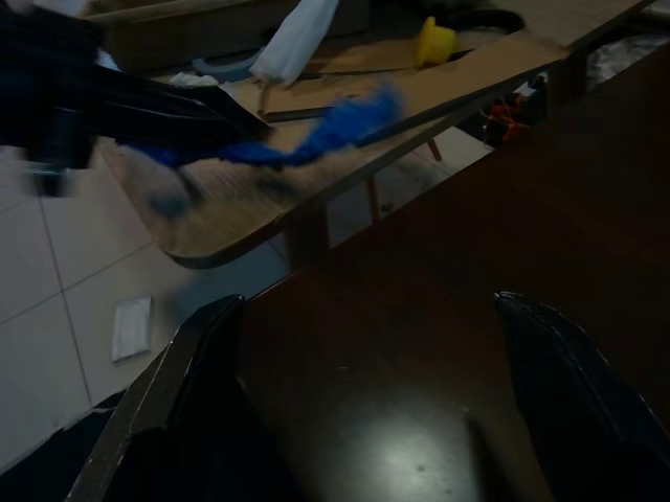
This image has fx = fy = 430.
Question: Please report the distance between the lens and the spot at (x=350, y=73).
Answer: Roughly 290 mm from the viewpoint.

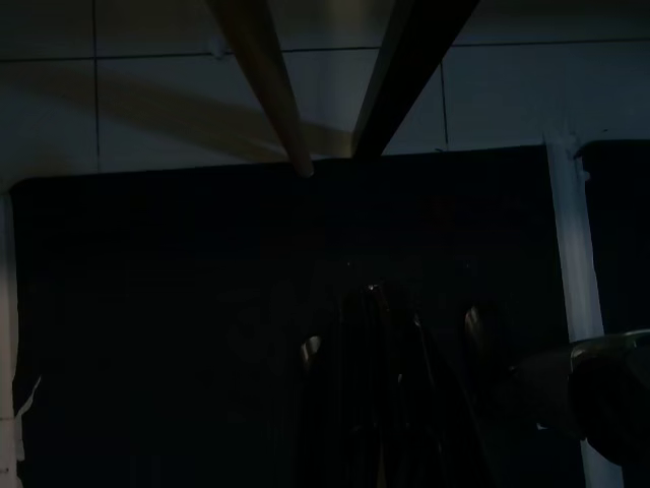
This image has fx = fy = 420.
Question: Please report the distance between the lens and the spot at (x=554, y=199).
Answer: Roughly 704 mm from the viewpoint.

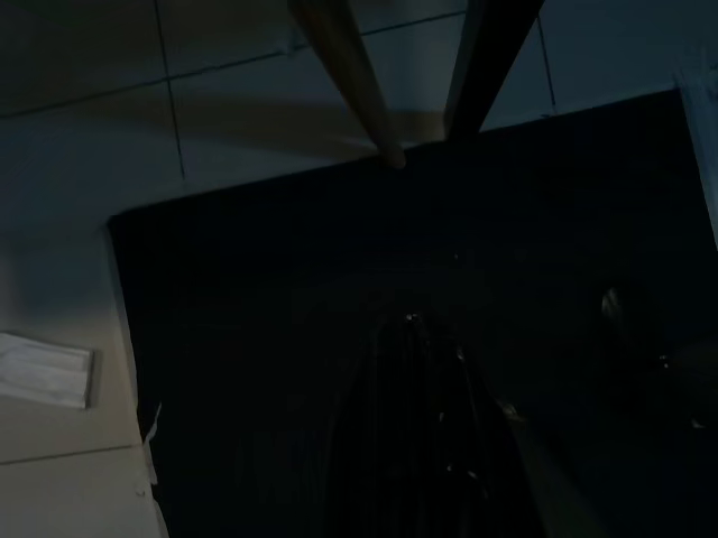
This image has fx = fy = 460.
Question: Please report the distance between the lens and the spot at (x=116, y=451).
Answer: Roughly 741 mm from the viewpoint.

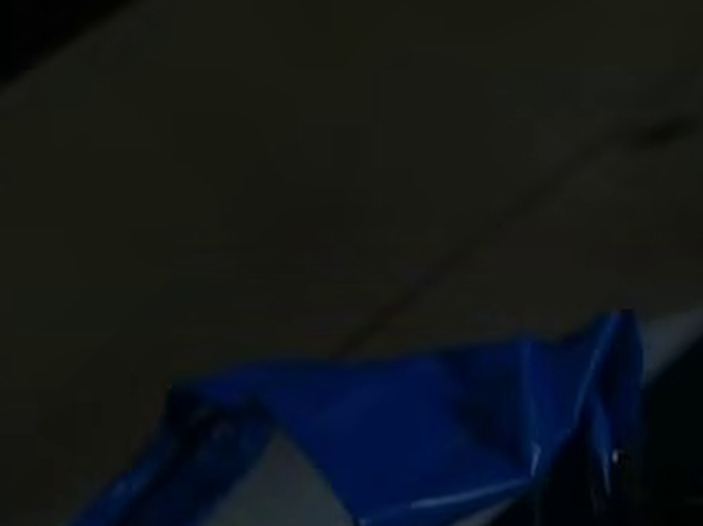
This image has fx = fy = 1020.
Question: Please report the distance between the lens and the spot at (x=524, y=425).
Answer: Roughly 90 mm from the viewpoint.

